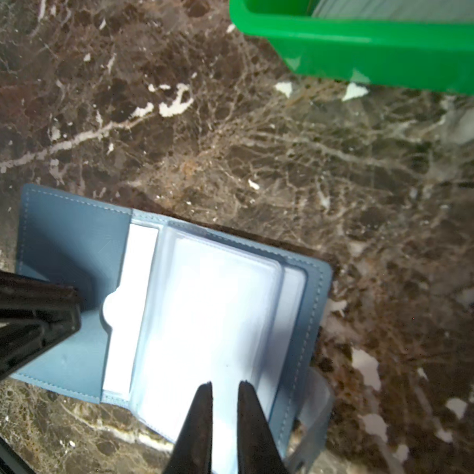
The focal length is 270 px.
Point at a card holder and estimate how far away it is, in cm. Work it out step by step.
Location: (100, 247)
Opposite edges: (141, 420), (197, 225)
Size in the image = √((197 − 141)² + (420 − 225)²) = 203 px
True size ≈ 10.0 cm
Depth = focal length × true size ÷ size in the image = 270 × 10.0 ÷ 203 = 13.3 cm
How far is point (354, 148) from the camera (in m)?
0.103
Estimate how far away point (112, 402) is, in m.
0.145
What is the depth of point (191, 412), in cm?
7.6
